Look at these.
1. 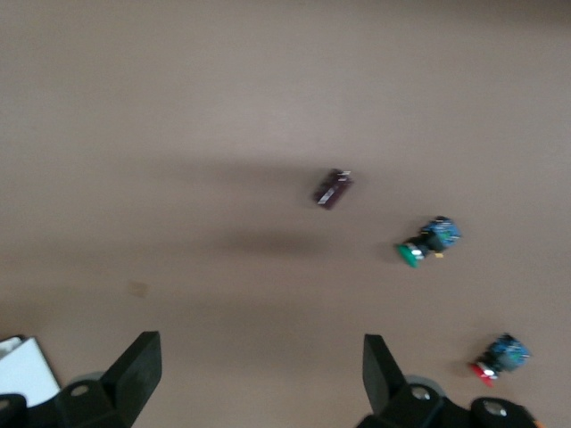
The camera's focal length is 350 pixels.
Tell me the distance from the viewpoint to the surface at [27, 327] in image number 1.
around 519mm

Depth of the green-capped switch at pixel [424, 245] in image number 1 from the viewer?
around 467mm

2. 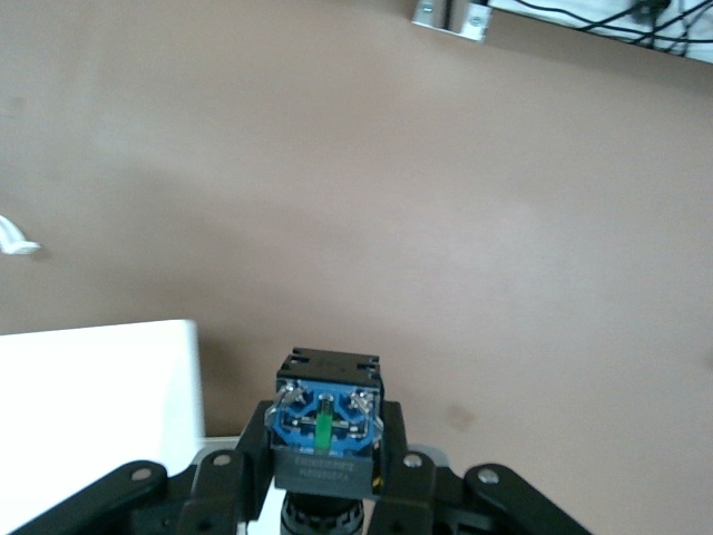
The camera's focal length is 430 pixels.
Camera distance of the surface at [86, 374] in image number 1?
around 536mm

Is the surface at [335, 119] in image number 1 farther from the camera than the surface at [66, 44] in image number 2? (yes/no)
no

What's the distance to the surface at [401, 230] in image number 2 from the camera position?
around 502mm

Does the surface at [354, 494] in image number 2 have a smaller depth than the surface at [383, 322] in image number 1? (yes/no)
yes

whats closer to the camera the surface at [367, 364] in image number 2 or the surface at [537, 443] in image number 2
the surface at [367, 364] in image number 2

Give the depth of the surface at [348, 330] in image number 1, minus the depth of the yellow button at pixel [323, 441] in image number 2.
376mm

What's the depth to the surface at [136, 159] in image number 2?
around 547mm

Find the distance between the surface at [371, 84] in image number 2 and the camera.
around 513mm

